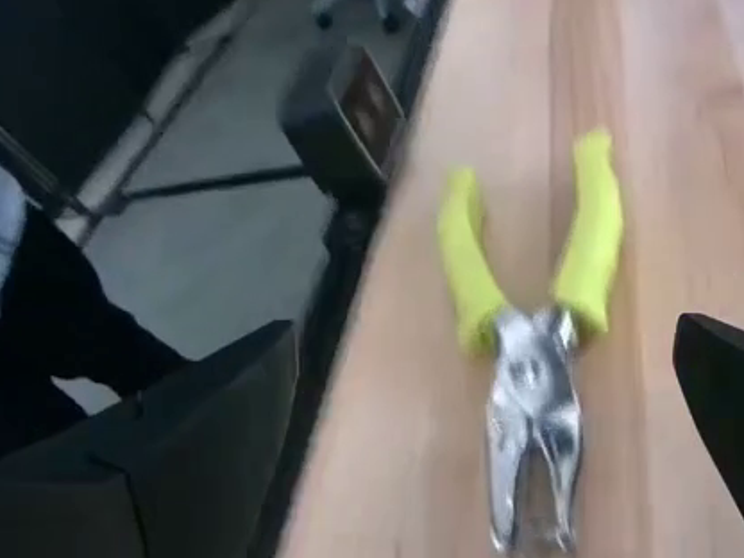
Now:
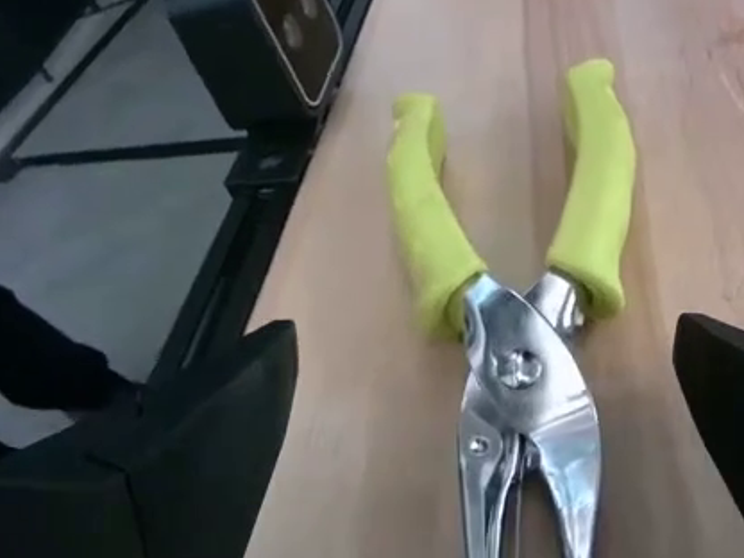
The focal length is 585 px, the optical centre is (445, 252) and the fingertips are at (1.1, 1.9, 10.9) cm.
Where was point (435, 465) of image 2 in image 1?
[472, 450]
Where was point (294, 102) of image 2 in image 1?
[370, 178]
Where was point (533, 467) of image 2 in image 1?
[536, 449]
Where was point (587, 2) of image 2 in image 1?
[602, 73]
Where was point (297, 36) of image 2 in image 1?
[369, 123]
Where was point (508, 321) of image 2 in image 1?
[522, 342]
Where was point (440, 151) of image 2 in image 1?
[477, 209]
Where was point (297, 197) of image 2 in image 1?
[372, 249]
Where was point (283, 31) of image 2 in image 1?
[359, 124]
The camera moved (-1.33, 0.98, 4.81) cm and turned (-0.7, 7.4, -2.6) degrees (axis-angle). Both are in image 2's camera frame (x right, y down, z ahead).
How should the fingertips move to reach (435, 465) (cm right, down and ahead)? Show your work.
In image 1: (472, 450)
Lens distortion: small
With the camera's turn undone = (472, 450) rotated by (0.7, -7.4, 2.6) degrees = (388, 442)
Parallax in x = 388 - 435 = -47 px
Pixels from centre = 388 - 445 = -57 px
Depth = (focal length · move right - pixels from centre · move ahead) / parallax = (585 · (-1.33) - (-57) · 4.81) / (-47) = (-778.05 - (-274.17)) / (-47) = -503.88 / (-47) = 10.7 cm
Right of the camera = (x - centre x) · depth / focal length = (435 - 445) · 10.7 / 585 = -0.2 cm
Down from the camera = (y - centre y) · depth / focal length = (465 - 252) · 10.7 / 585 = 3.9 cm
Offset = (right, down, depth) - fingertips = (-0.2, 3.9, 10.7) - (1.1, 1.9, 10.9) = (-1.3, 2.0, -0.2) cm
Would the fingertips close on that exact spot? no
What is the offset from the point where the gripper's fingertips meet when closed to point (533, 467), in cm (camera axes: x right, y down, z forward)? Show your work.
In image 1: (536, 449)
Lens distortion: small
With the camera's turn undone = (536, 449) rotated by (0.7, -7.4, 2.6) degrees = (451, 441)
Parallax in x = 451 - 533 = -82 px
Pixels from centre = 451 - 445 = 6 px
Depth = (focal length · move right - pixels from centre · move ahead) / parallax = (585 · (-1.33) - 6 · 4.81) / (-82) = (-778.05 - 28.86) / (-82) = -806.91 / (-82) = 9.8 cm
Right of the camera = (x - centre x) · depth / focal length = (533 - 445) · 9.8 / 585 = 1.5 cm
Down from the camera = (y - centre y) · depth / focal length = (467 - 252) · 9.8 / 585 = 3.6 cm
Offset = (right, down, depth) - fingertips = (1.5, 3.6, 9.8) - (1.1, 1.9, 10.9) = (0.4, 1.7, -1.1) cm
Would the fingertips close on that exact spot? maybe
